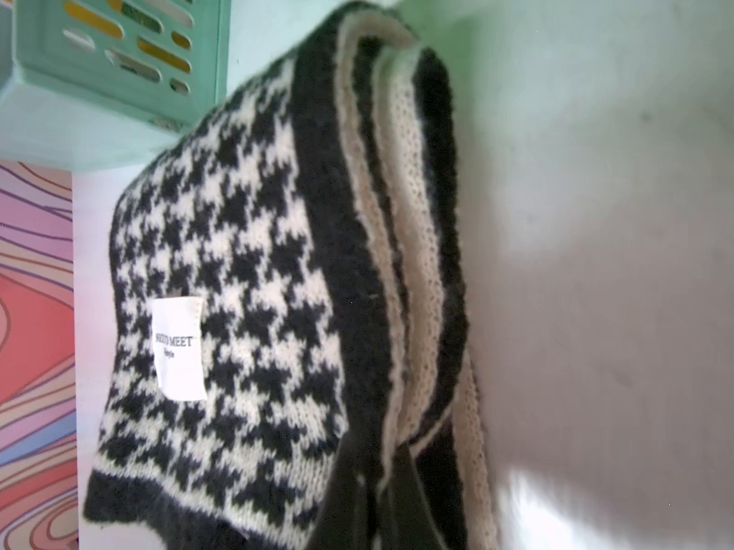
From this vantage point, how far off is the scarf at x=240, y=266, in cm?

I'd estimate 12.2cm.

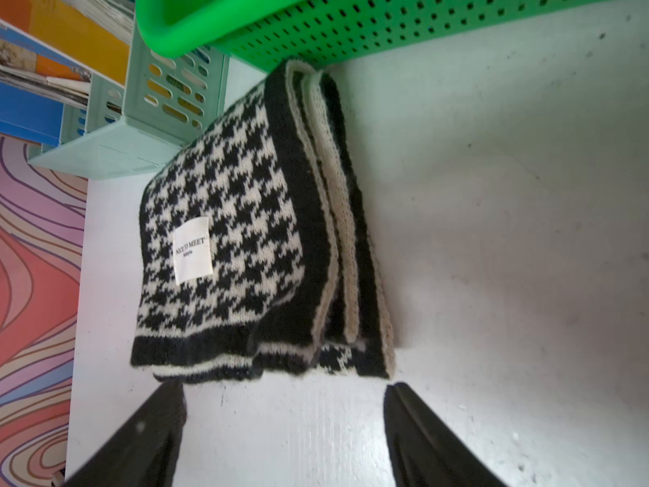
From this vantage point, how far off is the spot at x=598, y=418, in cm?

I'd estimate 12.8cm.

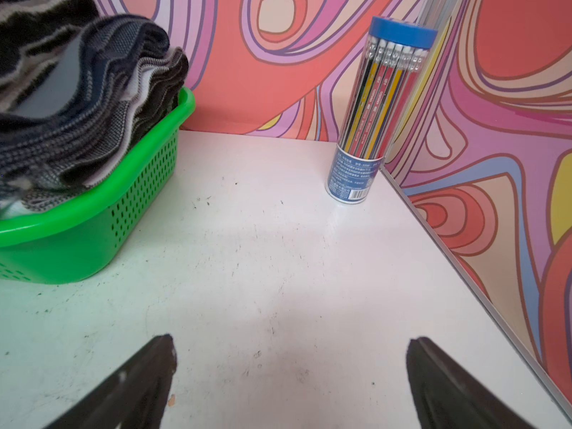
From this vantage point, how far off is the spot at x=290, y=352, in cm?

I'd estimate 20.4cm.

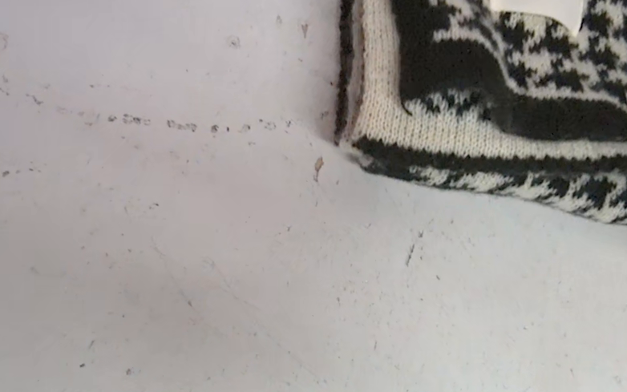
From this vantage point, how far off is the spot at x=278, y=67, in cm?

I'd estimate 25.2cm.

